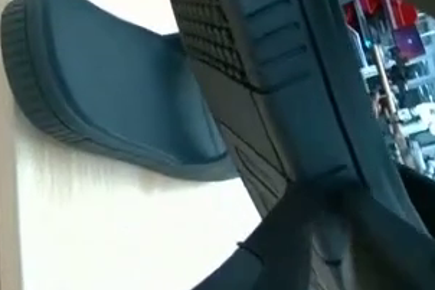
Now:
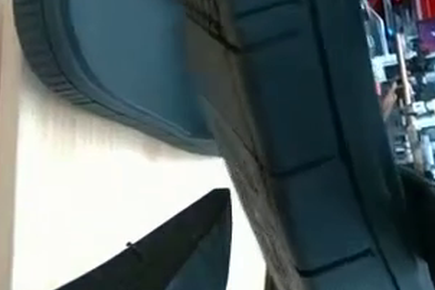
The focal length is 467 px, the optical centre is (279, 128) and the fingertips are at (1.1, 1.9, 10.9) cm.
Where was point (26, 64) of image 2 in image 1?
[19, 111]
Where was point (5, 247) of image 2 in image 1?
[15, 288]
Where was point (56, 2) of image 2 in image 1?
[43, 50]
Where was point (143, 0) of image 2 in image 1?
[125, 40]
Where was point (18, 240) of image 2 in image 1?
[26, 279]
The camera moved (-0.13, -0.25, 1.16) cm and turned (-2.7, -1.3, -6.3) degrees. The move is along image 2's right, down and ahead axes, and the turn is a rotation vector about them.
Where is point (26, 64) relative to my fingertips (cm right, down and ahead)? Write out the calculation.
Match in image 1: (19, 111)
Lens distortion: small, but the shift is too small to rely on once the turn is undone
Depth ≈ 20.1 cm
Right of the camera = (x − centre x) × depth / focal length = (26 − 279) × 20.1 / 467 = -10.9 cm
Down from the camera = (y − centre y) × depth / focal length = (64 − 128) × 20.1 / 467 = -2.8 cm
Offset = (right, down, depth) − fingertips = (-10.9, -2.8, 20.1) − (1.1, 1.9, 10.9) = (-12.0, -4.7, 9.2) cm
Would closing now pinch that exact spot? no
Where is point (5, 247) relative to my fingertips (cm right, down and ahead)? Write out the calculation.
Match in image 1: (15, 288)
Lens distortion: small, but the shift is too small to rely on once the turn is undone
Depth ≈ 18.7 cm
Right of the camera = (x − centre x) × depth / focal length = (5 − 279) × 18.7 / 467 = -11.0 cm
Down from the camera = (y − centre y) × depth / focal length = (247 − 128) × 18.7 / 467 = 4.8 cm
Offset = (right, down, depth) − fingertips = (-11.0, 4.8, 18.7) − (1.1, 1.9, 10.9) = (-12.1, 2.9, 7.8) cm
Would closing now pinch that exact spot? no
